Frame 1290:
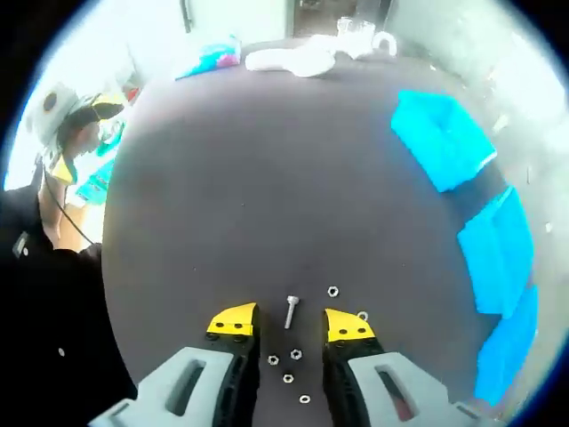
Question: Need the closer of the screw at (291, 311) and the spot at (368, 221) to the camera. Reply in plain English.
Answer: The screw at (291, 311), it seems.

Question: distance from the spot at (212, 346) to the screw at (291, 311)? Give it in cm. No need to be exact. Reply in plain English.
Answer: They're about 7 cm apart.

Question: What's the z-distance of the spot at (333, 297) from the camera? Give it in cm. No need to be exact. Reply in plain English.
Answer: About 13 cm from the camera.

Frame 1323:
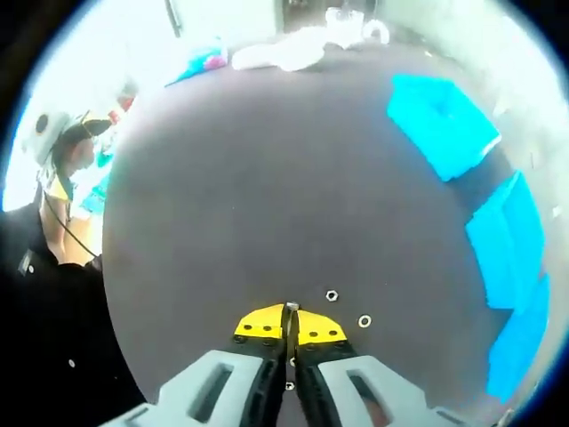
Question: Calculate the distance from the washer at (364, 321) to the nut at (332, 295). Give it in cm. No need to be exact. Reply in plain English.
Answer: Looks like 3 cm.

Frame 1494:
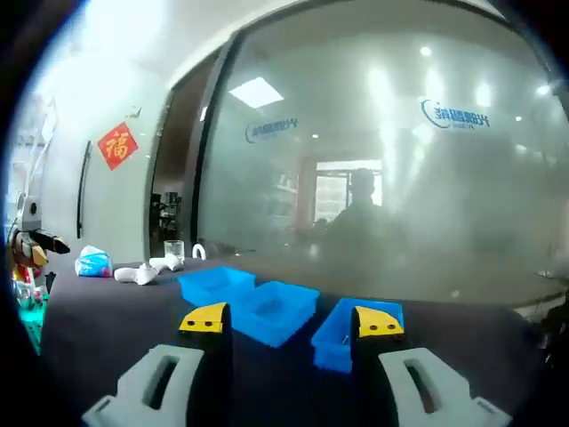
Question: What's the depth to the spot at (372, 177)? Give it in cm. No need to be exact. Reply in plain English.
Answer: I'd estimate 47 cm.

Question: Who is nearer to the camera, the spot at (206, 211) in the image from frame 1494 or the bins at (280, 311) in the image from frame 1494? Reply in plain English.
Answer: The bins at (280, 311) in the image from frame 1494 is the nearer one.

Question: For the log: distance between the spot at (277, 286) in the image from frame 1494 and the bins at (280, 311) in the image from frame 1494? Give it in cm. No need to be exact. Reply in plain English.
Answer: About 6 cm, straight-line.

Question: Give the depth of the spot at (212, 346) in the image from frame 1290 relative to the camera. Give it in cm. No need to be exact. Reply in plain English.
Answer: Roughly 6 cm from the viewpoint.

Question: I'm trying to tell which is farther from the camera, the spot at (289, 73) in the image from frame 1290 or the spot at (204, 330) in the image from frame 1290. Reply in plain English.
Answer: It's the spot at (289, 73) in the image from frame 1290.

